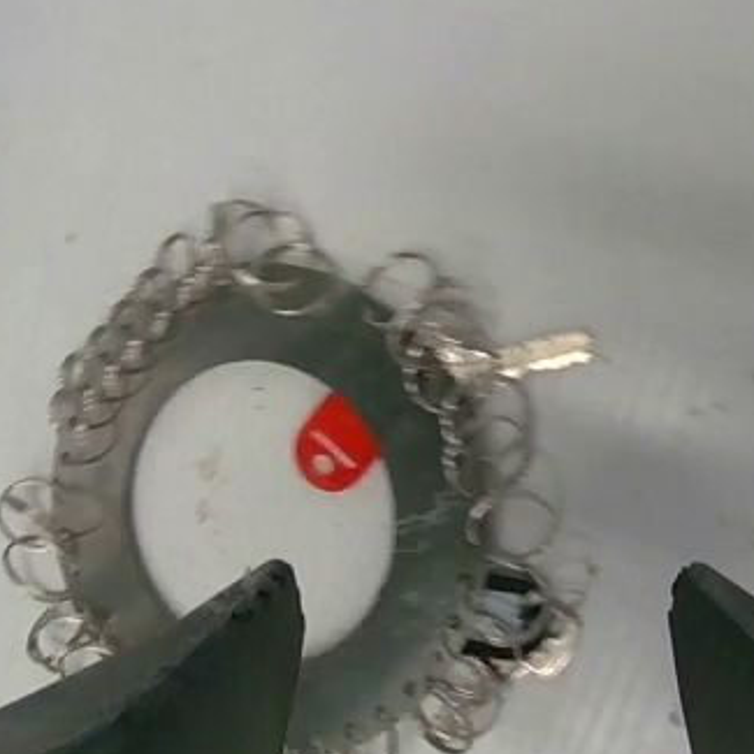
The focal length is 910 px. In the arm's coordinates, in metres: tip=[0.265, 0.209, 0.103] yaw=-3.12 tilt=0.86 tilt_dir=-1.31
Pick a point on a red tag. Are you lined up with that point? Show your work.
Red tag: pixel (335, 441)
Where the gripper would land, going straight down: (578, 528)
Error right in the image ≈ -0.068 m
Error up in the image ≈ 0.021 m
Image right, in the arm's axes = (cos(yaw), sin(yaw)) = (cos(-3.12), sin(-3.12)) = (-1.000, -0.022)
Image up, in the arm's axes = (-sin(yaw), cos(yaw)) = (0.022, -1.000)
Move = error right × image right + error up × image up = -0.068 × (-1.000, -0.022) + 0.021 × (0.022, -1.000) = (0.068, -0.020) m
Target = tip + move = (0.265, 0.209) + (0.068, -0.020) = (0.333, 0.189) m
Distance to move = √(0.068² + (-0.020)²) = 0.071 m
Lined up (within 0.02 m)? 0.071 ≥ 0.02, so no
